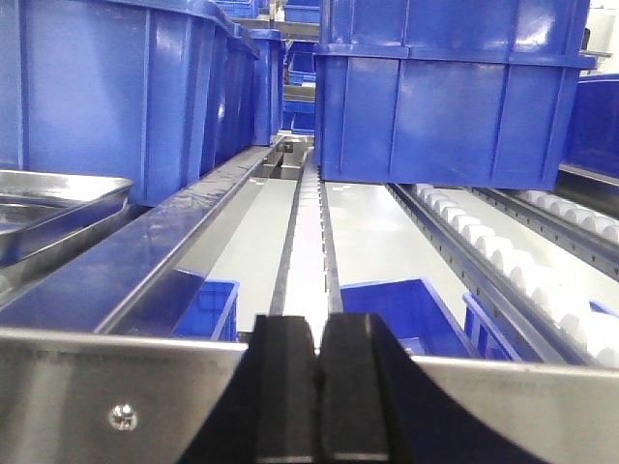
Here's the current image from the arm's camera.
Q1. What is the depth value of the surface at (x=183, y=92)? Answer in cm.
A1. 40.4 centimeters

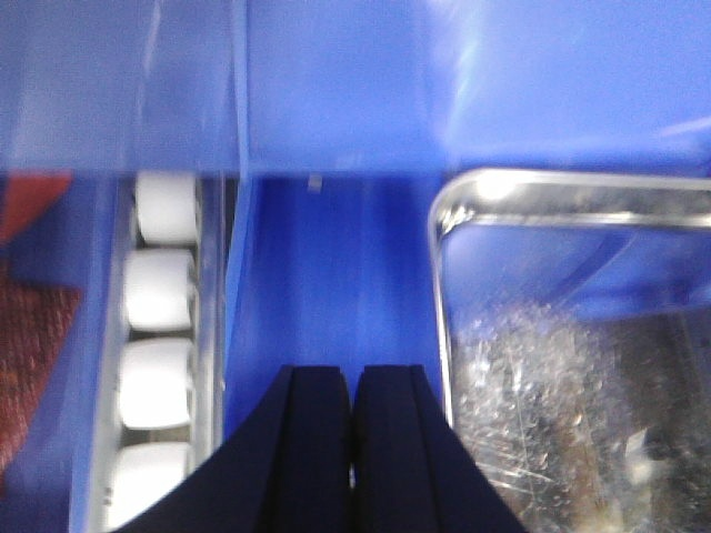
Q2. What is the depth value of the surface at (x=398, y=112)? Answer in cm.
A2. 24.4 centimeters

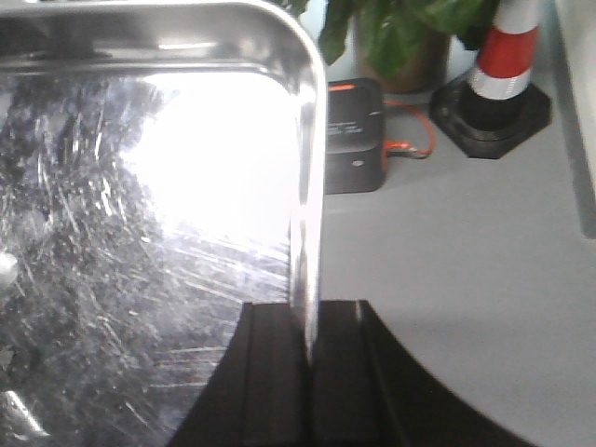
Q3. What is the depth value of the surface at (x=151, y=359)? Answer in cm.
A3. 16.7 centimeters

